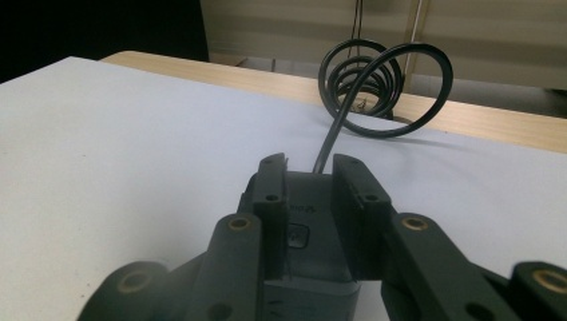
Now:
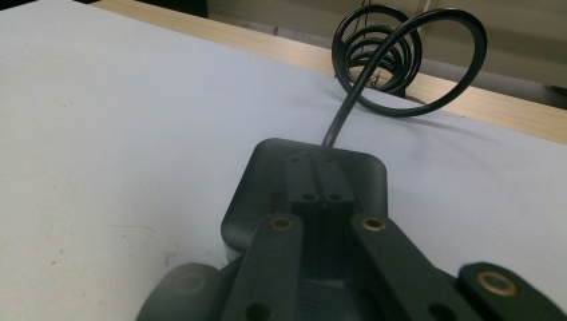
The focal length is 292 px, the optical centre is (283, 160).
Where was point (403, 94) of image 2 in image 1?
[390, 115]
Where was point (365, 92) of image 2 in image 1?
[352, 118]
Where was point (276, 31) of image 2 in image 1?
[273, 64]
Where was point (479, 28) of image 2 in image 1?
[444, 58]
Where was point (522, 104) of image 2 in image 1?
[505, 114]
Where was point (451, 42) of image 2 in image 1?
hidden
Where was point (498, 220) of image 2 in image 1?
[482, 226]
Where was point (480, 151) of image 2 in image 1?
[464, 163]
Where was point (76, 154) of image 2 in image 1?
[96, 198]
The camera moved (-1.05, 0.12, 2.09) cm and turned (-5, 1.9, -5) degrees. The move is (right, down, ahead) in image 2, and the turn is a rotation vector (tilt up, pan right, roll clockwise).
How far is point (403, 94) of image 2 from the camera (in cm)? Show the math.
In image 1: (390, 115)
Lens distortion: small
Corrected for the turn = (390, 115) rotated by (5, -1.9, 5) degrees = (385, 98)
Shift in x = 385 - 403 = -18 px
Pixels from centre = 385 - 283 = 102 px
Depth = (focal length * move right - pixels from centre * move ahead) / shift = (292 * (-1.05) - 102 * 2.09) / (-18) = (-306.6 - 213.18) / (-18) = -519.78 / (-18) = 28.9 cm
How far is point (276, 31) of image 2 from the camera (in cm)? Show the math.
In image 1: (273, 64)
Lens distortion: small
Corrected for the turn = (273, 64) rotated by (5, -1.9, 5) degrees = (273, 34)
Shift in x = 273 - 276 = -3 px, too small to triangulate
Depth ≈ 147.2 cm
